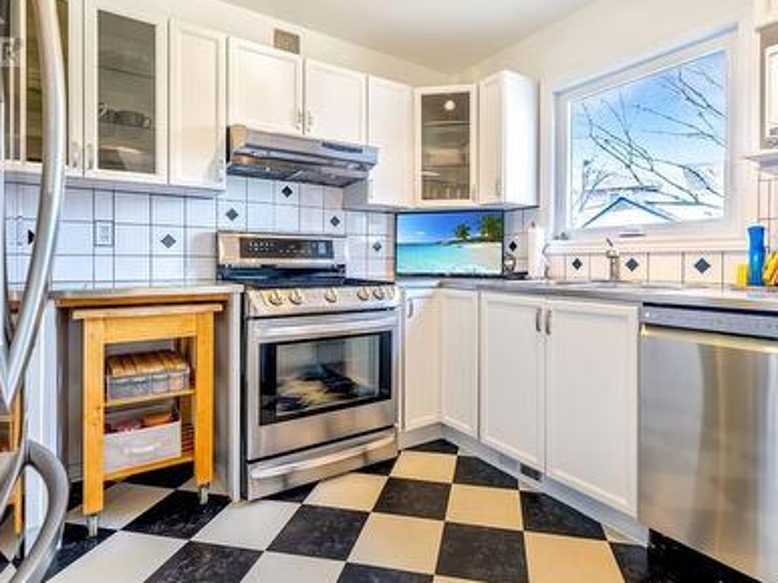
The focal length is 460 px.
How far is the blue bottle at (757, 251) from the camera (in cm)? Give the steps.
Endpoints: (756, 224), (756, 286)
Actual span ≈ 23.0 cm
Apparent span = 286 − 224 = 62 px
Distance = focal length × actual span / apparent span = 460 × 23.0 / 62 = 170.6 cm
